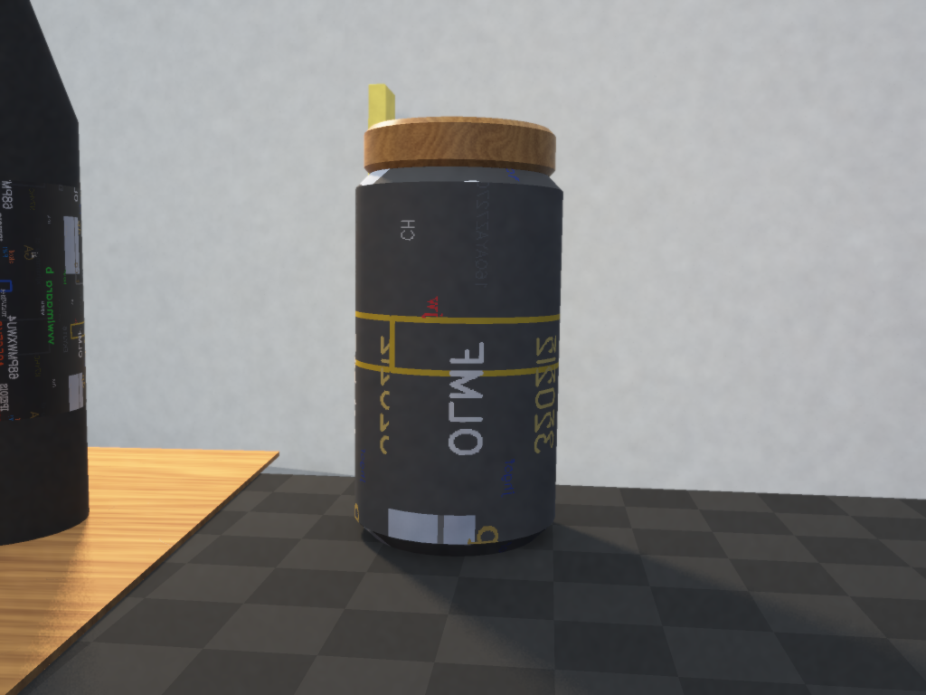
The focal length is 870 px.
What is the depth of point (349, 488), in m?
0.36
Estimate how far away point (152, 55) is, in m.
3.96
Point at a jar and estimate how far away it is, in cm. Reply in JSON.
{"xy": [457, 334], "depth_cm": 26.6}
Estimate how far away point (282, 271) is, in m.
3.83
